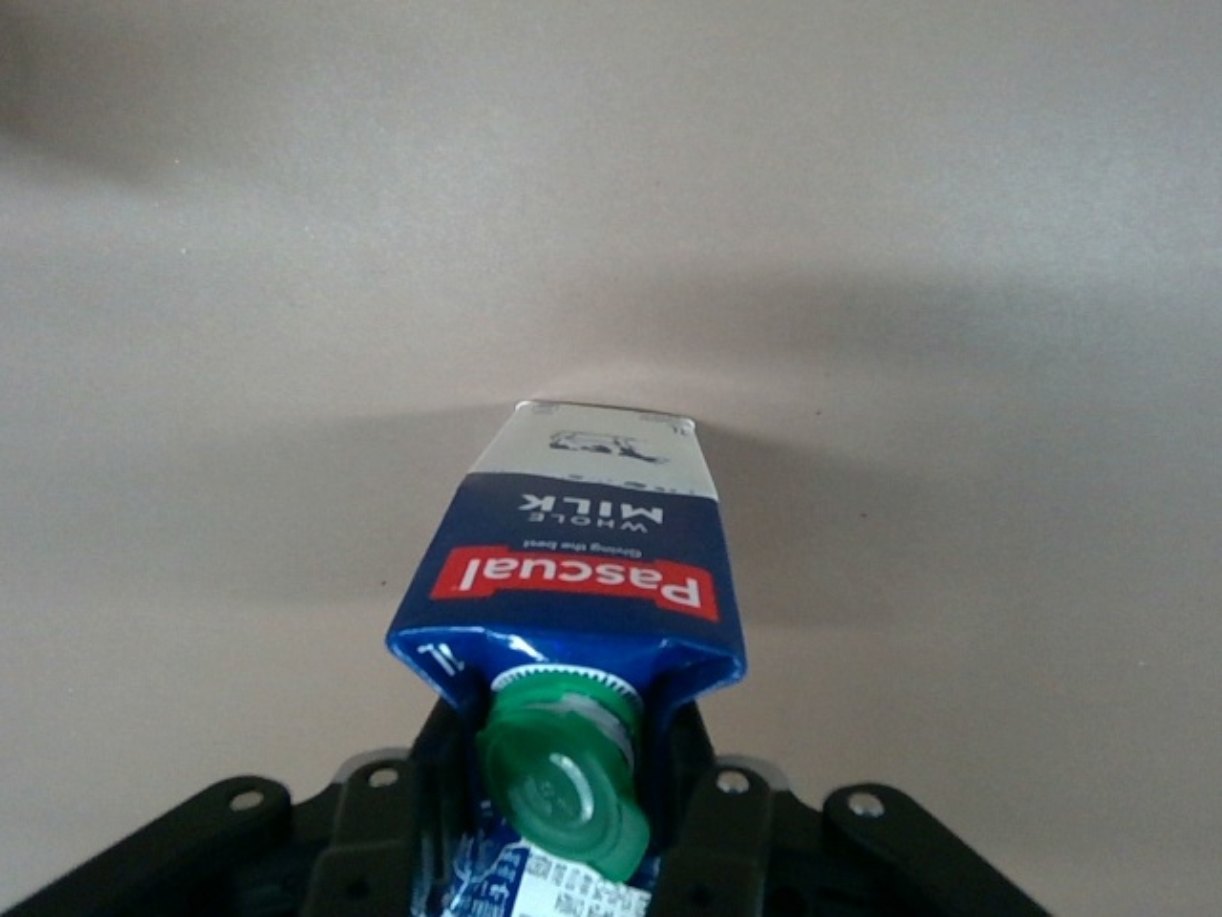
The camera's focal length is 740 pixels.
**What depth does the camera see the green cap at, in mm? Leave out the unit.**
126

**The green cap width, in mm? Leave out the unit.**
27

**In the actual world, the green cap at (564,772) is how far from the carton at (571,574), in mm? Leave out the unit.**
39

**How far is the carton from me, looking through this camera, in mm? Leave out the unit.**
151

